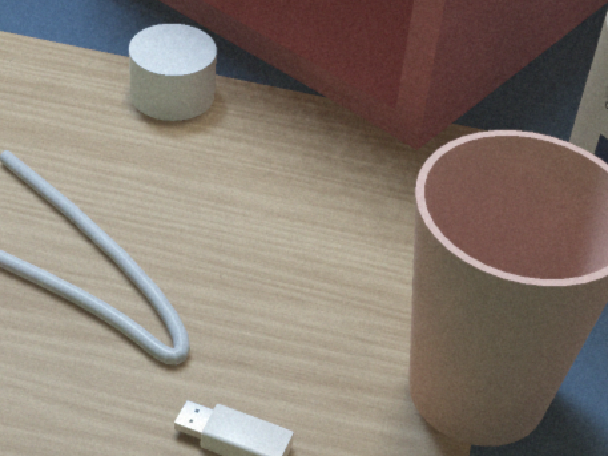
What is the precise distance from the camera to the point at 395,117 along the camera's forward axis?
630 mm

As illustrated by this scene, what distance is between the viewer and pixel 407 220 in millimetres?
595

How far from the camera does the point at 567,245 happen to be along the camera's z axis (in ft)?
1.624

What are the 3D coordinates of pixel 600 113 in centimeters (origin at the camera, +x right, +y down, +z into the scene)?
(12.9, -5.0, 55.2)

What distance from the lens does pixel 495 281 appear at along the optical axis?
1.400ft

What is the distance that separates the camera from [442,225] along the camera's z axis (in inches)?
19.37

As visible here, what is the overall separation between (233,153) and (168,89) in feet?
0.147

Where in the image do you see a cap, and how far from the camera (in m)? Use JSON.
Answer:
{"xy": [172, 72], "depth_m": 0.614}

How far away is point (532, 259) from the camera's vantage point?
20.06 inches

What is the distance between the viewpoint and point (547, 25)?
0.686 meters

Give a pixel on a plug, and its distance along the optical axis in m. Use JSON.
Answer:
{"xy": [237, 435], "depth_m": 0.486}

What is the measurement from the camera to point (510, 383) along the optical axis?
46.9 centimetres

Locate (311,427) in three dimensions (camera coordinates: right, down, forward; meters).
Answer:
(0.003, 0.079, 0.504)
